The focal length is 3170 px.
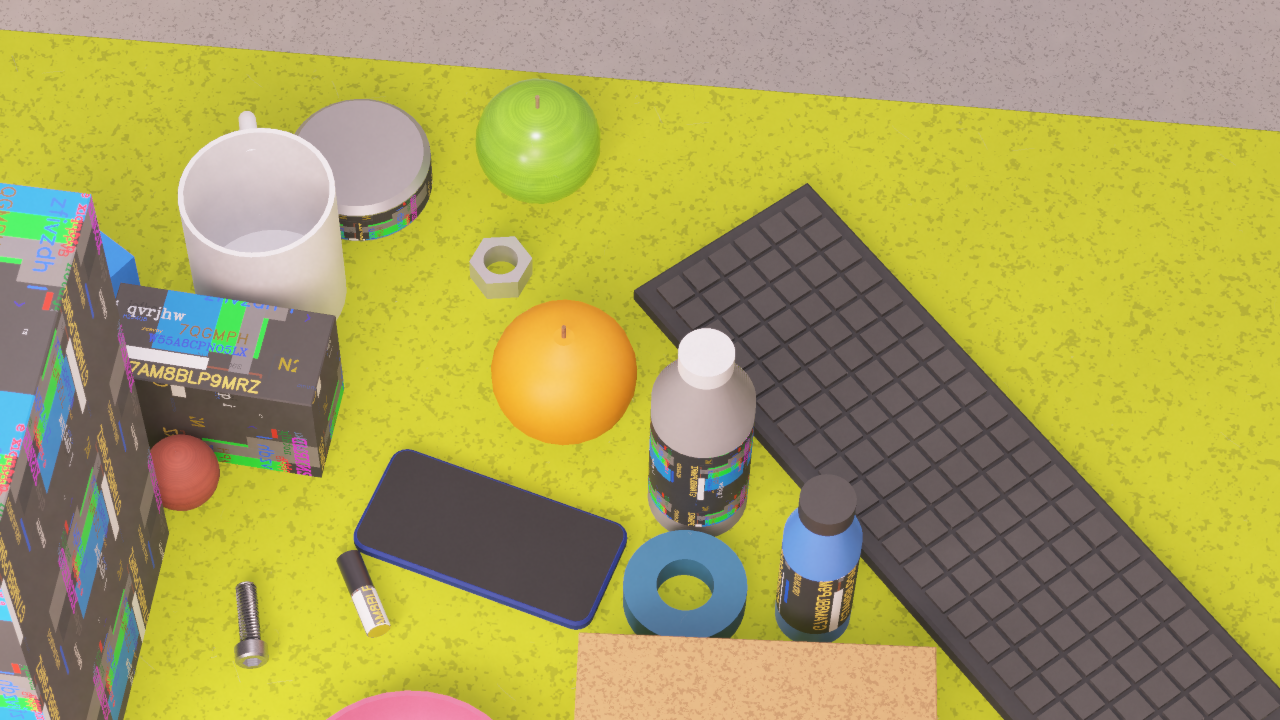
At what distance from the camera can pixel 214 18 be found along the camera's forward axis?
2.983 m

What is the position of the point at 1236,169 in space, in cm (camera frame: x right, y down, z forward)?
(36.2, -11.6, 192.7)

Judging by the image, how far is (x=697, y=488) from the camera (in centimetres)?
173.8

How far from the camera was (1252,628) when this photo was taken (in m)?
1.764

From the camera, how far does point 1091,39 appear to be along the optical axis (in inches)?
117.61

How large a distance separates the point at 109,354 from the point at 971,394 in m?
0.515

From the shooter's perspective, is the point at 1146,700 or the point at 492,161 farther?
the point at 492,161

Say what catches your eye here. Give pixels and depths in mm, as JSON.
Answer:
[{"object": "box", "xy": [235, 376], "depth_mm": 1744}, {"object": "mug", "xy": [263, 213], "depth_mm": 1872}]

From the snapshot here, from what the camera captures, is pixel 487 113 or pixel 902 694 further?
pixel 487 113

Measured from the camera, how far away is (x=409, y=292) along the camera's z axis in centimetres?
187.1

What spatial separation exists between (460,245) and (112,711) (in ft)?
1.205

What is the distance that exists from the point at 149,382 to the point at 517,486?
217 millimetres

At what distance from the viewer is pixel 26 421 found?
1.432 metres

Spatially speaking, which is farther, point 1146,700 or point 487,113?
point 487,113

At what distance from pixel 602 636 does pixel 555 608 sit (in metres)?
0.066

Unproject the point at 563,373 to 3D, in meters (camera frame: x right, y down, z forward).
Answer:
(-0.042, 0.007, 1.759)

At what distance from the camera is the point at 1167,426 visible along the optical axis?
1831 mm

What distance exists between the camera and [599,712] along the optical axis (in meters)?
1.671
